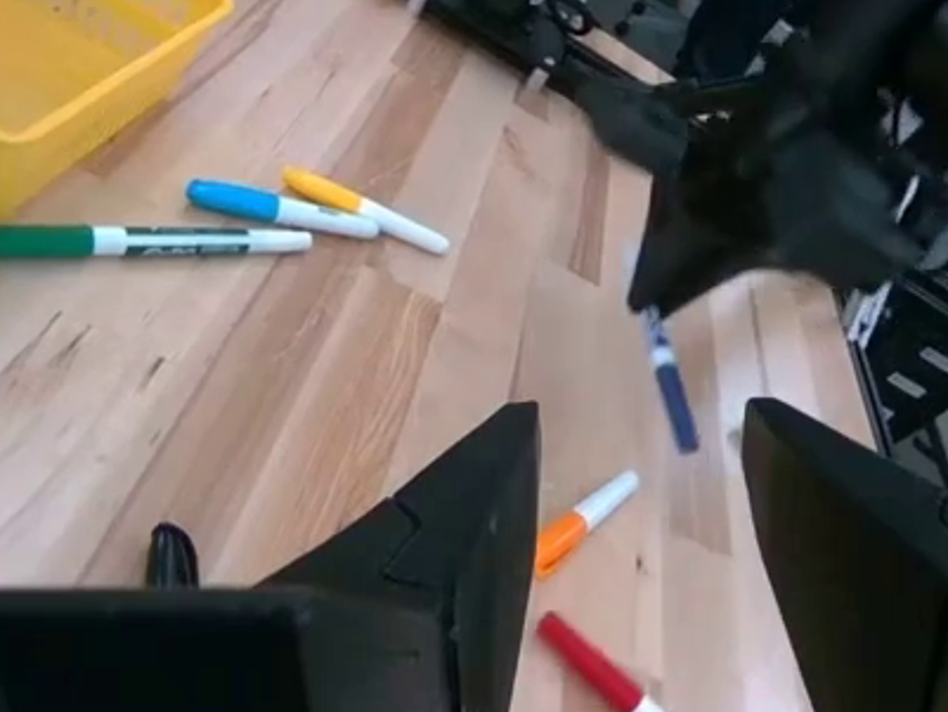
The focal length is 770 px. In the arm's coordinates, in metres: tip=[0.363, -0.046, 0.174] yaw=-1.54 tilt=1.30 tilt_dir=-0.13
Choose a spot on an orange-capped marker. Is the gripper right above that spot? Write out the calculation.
Orange-capped marker: pixel (578, 523)
Spot straight below the gripper: below the picture
Error right in the picture ≈ 0.085 m
Error up in the picture ≈ 0.126 m
Picture right, in the arm's axes = (cos(yaw), sin(yaw)) = (cos(-1.54), sin(-1.54)) = (0.031, -1.000)
Picture up, in the arm's axes = (-sin(yaw), cos(yaw)) = (1.000, 0.031)
Move = error right × picture right + error up × picture up = 0.085 × (0.031, -1.000) + 0.126 × (1.000, 0.031) = (0.129, -0.081) m
Target = tip + move = (0.363, -0.046) + (0.129, -0.081) = (0.492, -0.127) m
Distance to move = √(0.129² + (-0.081)²) = 0.152 m
Lined up (within 0.02 m)? 0.152 ≥ 0.02, so no
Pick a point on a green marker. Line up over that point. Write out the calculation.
Green marker: pixel (15, 240)
Spot straight below the gripper: below the picture
Error right in the picture ≈ -0.152 m
Error up in the picture ≈ 0.154 m
Picture right, in the arm's axes = (cos(yaw), sin(yaw)) = (cos(-1.54), sin(-1.54)) = (0.031, -1.000)
Picture up, in the arm's axes = (-sin(yaw), cos(yaw)) = (1.000, 0.031)
Move = error right × picture right + error up × picture up = -0.152 × (0.031, -1.000) + 0.154 × (1.000, 0.031) = (0.149, 0.157) m
Target = tip + move = (0.363, -0.046) + (0.149, 0.157) = (0.512, 0.111) m
Distance to move = √(0.149² + 0.157²) = 0.216 m
Already lined up (within 0.02 m)? 0.216 ≥ 0.02, so no
